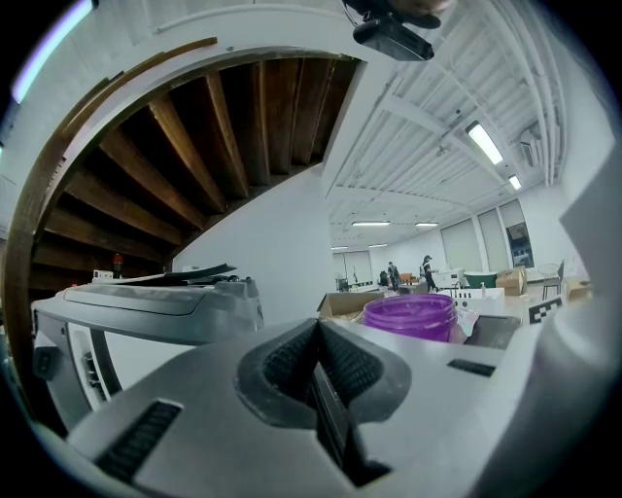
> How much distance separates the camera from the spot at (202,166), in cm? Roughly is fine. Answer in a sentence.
In this image, the depth of the spot at (202,166) is roughly 82 cm.
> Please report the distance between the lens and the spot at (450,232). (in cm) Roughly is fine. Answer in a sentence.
The spot at (450,232) is at a depth of 414 cm.
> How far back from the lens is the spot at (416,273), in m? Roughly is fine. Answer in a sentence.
The spot at (416,273) sits 4.59 m from the camera.
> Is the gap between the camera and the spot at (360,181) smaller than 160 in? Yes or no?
yes
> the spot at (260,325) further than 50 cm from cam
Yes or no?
yes
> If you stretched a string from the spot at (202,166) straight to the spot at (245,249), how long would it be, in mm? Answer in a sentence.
In the real scene, the spot at (202,166) and the spot at (245,249) are separated by 842 mm, point to point.
